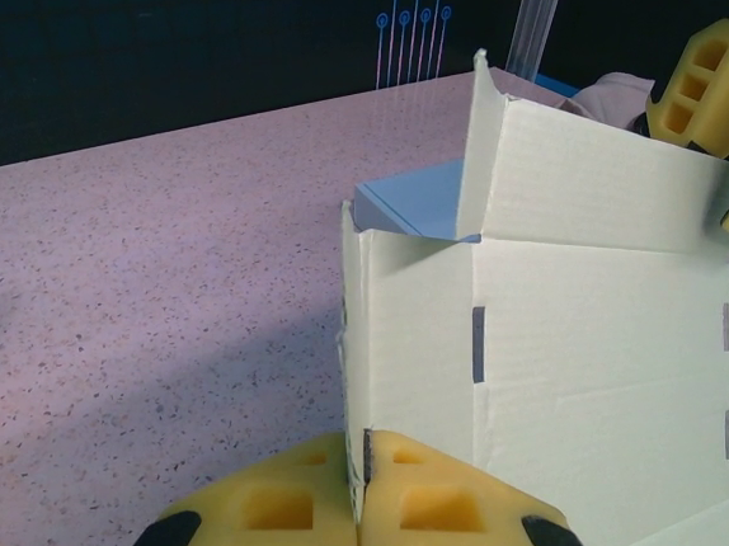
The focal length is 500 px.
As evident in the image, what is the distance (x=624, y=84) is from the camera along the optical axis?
60.3cm

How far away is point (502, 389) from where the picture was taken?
0.455 feet

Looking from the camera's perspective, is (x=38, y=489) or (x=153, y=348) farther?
(x=153, y=348)

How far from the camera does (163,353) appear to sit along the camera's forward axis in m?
0.31

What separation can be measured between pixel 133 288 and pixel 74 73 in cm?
25.7

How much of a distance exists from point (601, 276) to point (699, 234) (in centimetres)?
6.1

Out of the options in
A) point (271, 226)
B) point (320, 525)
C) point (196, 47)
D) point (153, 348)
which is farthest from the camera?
point (196, 47)

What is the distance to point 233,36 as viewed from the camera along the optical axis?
0.53 meters

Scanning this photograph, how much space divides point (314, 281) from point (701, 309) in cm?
24.2

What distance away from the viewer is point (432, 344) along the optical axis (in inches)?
4.63

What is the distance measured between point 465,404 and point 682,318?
4.62 inches

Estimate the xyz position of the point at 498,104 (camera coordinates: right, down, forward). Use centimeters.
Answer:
(3.4, -4.3, 12.6)

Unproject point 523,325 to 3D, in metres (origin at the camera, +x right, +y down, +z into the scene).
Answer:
(0.046, 0.015, 0.144)

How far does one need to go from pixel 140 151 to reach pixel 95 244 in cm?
15.8

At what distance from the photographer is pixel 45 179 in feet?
1.48

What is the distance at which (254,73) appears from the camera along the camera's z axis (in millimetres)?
570

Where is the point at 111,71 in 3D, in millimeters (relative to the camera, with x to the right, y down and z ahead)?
(-250, -198, 480)

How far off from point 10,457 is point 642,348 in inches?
11.72

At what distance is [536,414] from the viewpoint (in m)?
0.15

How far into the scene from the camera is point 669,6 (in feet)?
2.06

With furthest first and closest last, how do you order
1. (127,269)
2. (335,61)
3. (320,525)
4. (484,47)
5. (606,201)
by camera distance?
(484,47)
(335,61)
(127,269)
(606,201)
(320,525)

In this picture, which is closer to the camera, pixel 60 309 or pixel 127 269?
pixel 60 309

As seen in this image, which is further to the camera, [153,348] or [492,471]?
[153,348]
